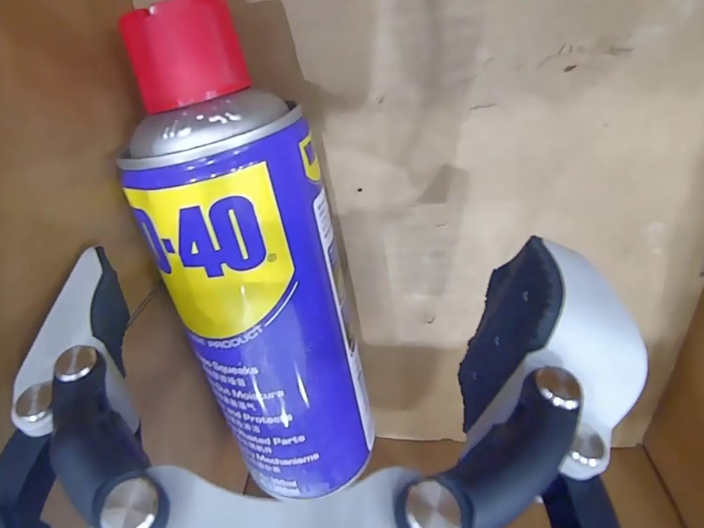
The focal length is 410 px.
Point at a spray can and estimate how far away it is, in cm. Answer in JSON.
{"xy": [221, 170], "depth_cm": 10.9}
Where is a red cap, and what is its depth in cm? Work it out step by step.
Position in the image: (184, 46)
Edges: (133, 66), (235, 35)
Span in pixels = sqrt((235 - 133)^2 + (66 - 35)^2) = 107 px
Real span ≈ 3.1 cm
Distance from the camera = focal length * real span / span in pixels = 410 * 3.1 / 107 = 11.9 cm
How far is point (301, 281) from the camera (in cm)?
13.1
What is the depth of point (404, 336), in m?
0.199
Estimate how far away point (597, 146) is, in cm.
14.4
